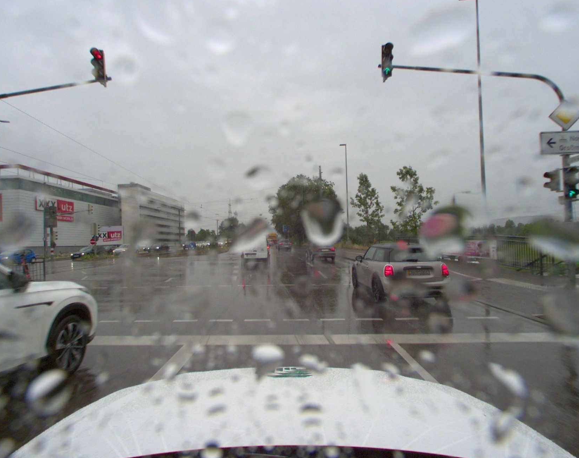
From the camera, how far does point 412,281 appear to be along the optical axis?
24.2 ft

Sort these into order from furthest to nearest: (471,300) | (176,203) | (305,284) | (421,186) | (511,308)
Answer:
(176,203), (421,186), (305,284), (471,300), (511,308)

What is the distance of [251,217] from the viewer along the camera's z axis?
19.7m

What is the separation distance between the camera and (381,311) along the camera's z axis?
7551 mm

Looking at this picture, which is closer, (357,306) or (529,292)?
(357,306)

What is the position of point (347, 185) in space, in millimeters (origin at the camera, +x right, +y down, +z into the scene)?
(6756, -5038, 40682)

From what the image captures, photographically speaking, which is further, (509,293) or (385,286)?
(509,293)

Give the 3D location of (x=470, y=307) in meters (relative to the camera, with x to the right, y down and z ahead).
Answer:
(3.71, 1.60, 7.13)

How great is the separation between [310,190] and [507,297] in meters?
61.9

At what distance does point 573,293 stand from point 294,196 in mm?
60148

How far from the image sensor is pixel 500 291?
30.3 ft

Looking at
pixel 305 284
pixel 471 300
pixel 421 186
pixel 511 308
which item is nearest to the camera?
pixel 511 308

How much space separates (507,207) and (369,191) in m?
26.9

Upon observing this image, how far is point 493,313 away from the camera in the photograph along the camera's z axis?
269 inches

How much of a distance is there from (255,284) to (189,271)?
1687cm

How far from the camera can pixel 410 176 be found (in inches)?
1027

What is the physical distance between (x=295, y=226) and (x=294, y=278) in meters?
58.7

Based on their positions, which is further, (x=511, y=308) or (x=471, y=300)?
(x=471, y=300)

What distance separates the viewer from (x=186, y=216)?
3437 centimetres

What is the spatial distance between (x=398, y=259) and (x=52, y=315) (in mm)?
6390

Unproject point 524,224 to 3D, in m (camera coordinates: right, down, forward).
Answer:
(6.52, -0.12, 9.71)

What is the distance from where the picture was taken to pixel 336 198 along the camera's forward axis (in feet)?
163

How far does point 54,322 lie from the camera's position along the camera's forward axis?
11.7ft
